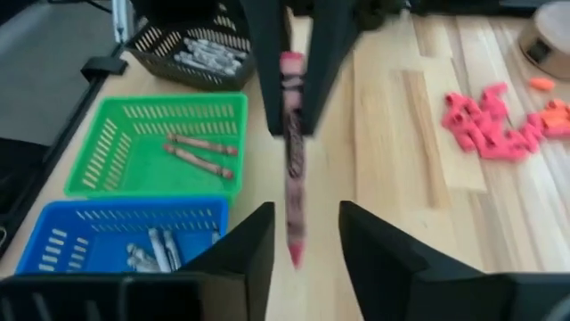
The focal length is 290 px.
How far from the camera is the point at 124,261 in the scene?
0.261m

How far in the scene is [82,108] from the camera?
1.200ft

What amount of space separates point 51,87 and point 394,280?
197.3 cm

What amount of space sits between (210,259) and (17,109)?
1.937m

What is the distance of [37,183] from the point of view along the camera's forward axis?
309mm

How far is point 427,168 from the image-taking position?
0.313m

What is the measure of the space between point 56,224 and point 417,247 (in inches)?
11.01

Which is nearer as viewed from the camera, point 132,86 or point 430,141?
point 430,141

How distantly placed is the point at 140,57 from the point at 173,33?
7.7 cm

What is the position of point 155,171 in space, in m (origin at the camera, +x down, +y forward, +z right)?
(0.010, 0.313, -0.140)

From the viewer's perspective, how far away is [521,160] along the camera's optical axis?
1.035 ft

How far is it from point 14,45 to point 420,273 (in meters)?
2.419

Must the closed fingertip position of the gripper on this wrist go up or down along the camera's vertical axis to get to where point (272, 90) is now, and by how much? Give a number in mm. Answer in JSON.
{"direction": "up", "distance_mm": 46}

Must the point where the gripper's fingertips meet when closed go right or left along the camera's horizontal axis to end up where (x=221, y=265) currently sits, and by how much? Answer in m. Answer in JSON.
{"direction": "left", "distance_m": 0.023}

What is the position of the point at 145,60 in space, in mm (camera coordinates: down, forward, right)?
(-126, 353, -170)

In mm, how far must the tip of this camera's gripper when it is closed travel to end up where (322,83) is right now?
49

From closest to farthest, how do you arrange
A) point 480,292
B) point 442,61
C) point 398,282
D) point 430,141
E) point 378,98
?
point 480,292 < point 398,282 < point 430,141 < point 378,98 < point 442,61

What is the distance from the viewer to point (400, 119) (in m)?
0.349

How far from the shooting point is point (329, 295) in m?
0.249

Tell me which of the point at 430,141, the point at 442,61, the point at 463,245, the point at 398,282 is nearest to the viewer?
the point at 398,282

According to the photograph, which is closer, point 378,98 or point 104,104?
point 104,104

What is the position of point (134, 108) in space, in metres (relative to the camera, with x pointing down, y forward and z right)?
(-0.058, 0.307, -0.160)

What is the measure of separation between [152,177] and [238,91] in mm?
142

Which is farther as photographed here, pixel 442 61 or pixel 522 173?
pixel 442 61

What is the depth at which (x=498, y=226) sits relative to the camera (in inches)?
10.93

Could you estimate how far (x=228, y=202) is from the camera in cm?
25.5

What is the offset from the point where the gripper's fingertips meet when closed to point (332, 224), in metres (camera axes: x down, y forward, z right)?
(0.042, 0.173, 0.037)
